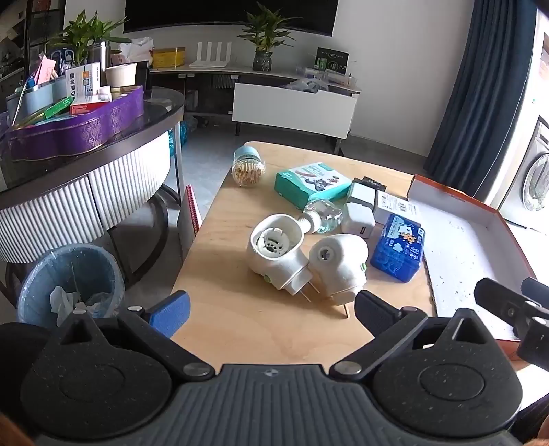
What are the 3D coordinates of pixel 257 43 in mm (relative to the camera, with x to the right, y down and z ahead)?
(-96, -1055, 1107)

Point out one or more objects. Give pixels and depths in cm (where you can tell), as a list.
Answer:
- blue case (400, 252): 26.1 cm
- white charger cube (359, 225): 31.0 cm
- teal box (311, 185): 35.0 cm
- small clear bottle (323, 216)
- wooden table (240, 329): 21.2 cm

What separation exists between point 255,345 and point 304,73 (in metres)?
1.40

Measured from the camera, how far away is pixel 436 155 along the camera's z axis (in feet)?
4.69

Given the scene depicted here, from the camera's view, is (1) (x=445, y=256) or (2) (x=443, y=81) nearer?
(1) (x=445, y=256)

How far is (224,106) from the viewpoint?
4.753 feet

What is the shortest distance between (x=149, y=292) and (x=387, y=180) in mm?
663

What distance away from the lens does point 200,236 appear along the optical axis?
0.29 metres

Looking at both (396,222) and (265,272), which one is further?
(396,222)

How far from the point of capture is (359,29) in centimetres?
112.4

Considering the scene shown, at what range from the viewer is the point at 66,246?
38.1 cm

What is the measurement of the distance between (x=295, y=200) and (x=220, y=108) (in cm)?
137.9

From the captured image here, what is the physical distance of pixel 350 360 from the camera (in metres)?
0.06

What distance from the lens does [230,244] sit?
0.29m

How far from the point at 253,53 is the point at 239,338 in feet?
5.33

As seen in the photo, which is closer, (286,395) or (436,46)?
(286,395)

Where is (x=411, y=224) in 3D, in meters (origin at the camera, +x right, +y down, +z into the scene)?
(0.182, -0.015, 0.307)

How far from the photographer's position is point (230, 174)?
0.41 meters
